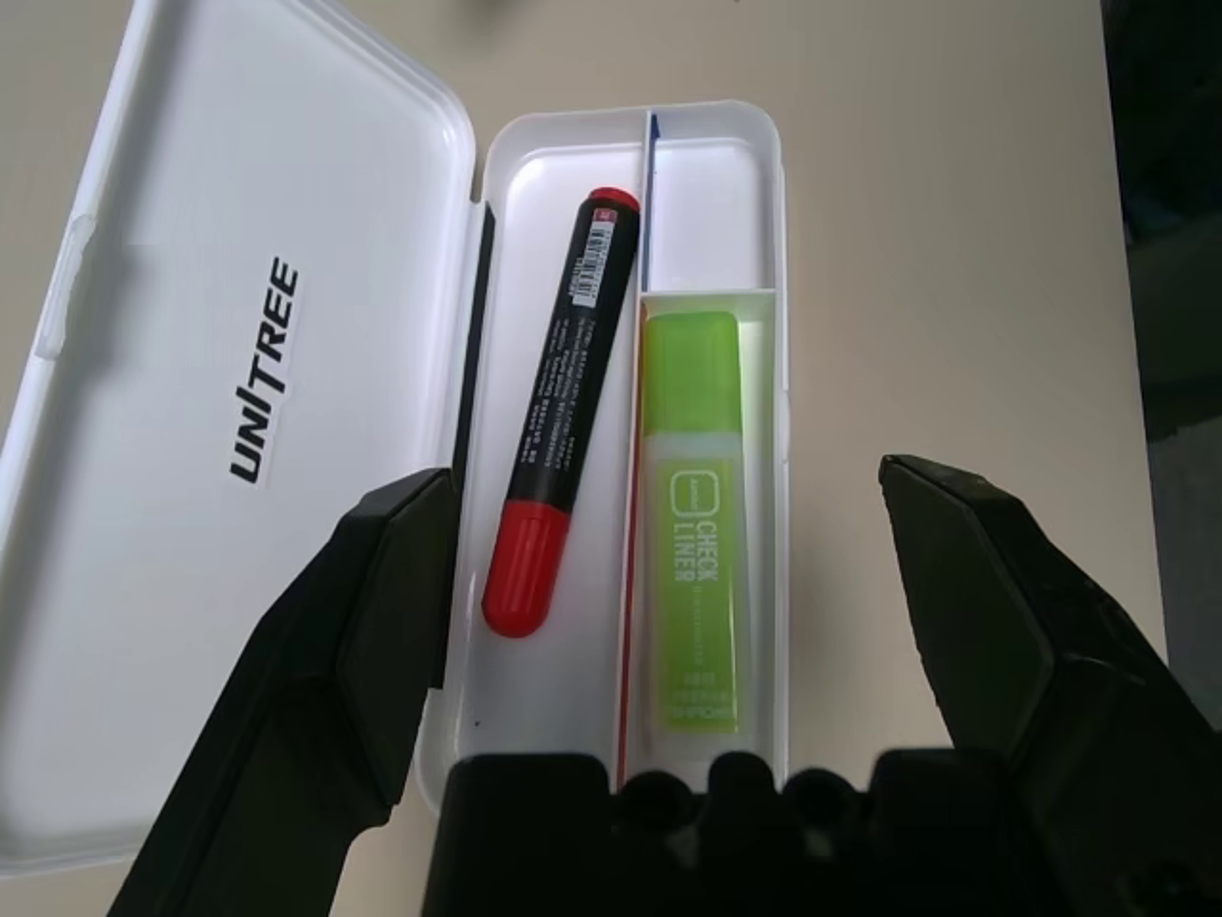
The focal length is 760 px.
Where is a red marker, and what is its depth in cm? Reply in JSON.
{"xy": [527, 553], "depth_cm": 18.7}
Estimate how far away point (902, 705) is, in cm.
17.6
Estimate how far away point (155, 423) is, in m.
0.151
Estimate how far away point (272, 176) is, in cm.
17.7
